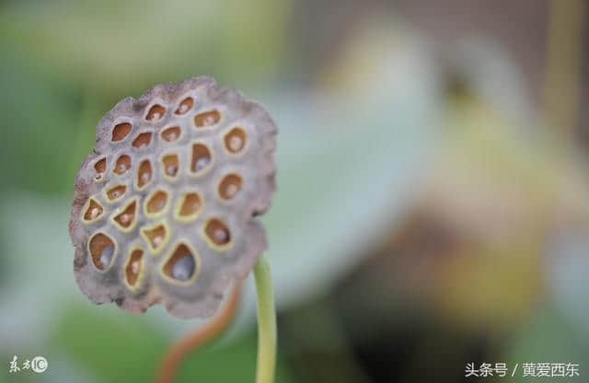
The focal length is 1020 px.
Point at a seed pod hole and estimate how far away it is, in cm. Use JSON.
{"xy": [181, 264], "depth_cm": 42.3}
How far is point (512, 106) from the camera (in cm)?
51.2
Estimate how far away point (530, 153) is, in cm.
50.8
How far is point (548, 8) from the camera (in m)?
0.519
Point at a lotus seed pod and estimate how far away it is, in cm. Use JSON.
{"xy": [174, 199], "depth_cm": 42.2}
